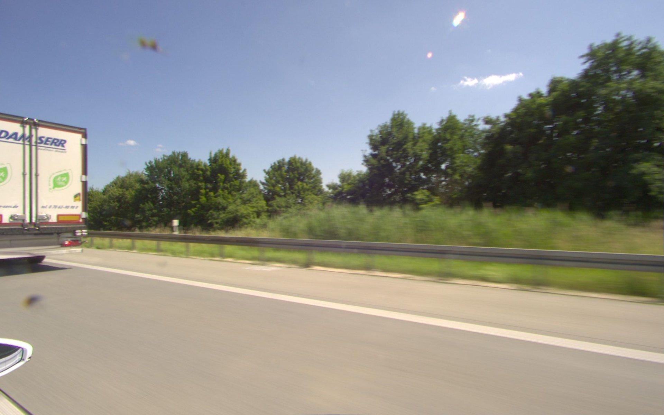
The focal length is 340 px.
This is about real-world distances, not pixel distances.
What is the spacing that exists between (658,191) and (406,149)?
17837 mm

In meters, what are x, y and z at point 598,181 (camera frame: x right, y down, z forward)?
(20.50, -2.37, 26.15)

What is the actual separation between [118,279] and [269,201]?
106 ft

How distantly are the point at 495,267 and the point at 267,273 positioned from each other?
5.82 meters

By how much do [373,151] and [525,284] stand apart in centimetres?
2901

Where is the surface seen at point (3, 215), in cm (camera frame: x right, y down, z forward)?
(-750, 5, 774)

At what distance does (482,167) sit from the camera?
2994 cm

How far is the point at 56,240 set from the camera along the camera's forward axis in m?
8.70

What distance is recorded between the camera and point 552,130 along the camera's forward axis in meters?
27.1

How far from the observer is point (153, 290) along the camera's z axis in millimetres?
6937

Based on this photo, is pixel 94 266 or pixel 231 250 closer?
pixel 94 266

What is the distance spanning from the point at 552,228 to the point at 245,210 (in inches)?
1248

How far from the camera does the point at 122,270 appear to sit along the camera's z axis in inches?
371

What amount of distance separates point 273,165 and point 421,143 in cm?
2035

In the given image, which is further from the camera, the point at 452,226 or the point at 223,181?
the point at 223,181

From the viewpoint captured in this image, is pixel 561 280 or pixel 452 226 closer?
pixel 561 280

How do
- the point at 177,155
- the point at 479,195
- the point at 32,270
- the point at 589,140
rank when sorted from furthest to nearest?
the point at 177,155 > the point at 479,195 > the point at 589,140 > the point at 32,270

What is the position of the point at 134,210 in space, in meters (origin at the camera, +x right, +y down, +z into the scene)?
(-28.51, -0.41, 48.78)

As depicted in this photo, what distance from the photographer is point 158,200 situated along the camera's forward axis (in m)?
47.9

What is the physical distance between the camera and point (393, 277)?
8.49 meters

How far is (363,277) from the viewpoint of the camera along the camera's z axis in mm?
8307

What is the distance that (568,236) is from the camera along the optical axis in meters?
10.7

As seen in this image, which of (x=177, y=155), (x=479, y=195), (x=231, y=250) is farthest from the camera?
(x=177, y=155)
